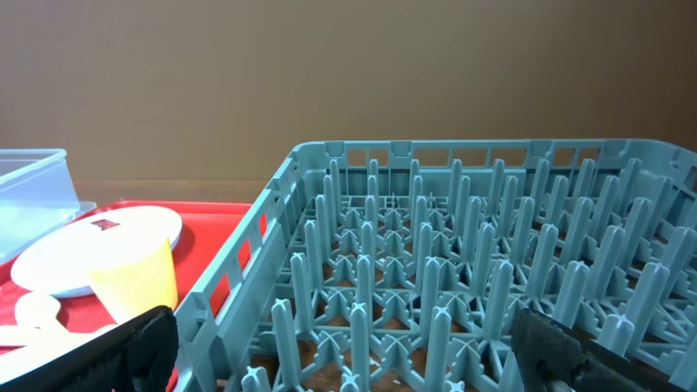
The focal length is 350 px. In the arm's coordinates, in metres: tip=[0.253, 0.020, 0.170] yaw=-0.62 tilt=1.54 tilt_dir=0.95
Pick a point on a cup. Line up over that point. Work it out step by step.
Cup: at (136, 277)
Where the gripper would land: below the image
Gap right in the image ≈ -0.187 m
Gap up in the image ≈ 0.170 m
Image right, in the arm's axes = (cos(yaw), sin(yaw)) = (cos(-0.62), sin(-0.62)) = (0.814, -0.581)
Image up, in the arm's axes = (-sin(yaw), cos(yaw)) = (0.581, 0.814)
Move = gap right · image right + gap up · image up = -0.187 · (0.814, -0.581) + 0.170 · (0.581, 0.814) = (-0.053, 0.247) m
Target = tip + move = (0.253, 0.020) + (-0.053, 0.247) = (0.200, 0.267) m
Distance to move = √((-0.053)² + 0.247²) = 0.253 m
Lined up before the move (within 0.02 m)? 0.253 ≥ 0.02, so no
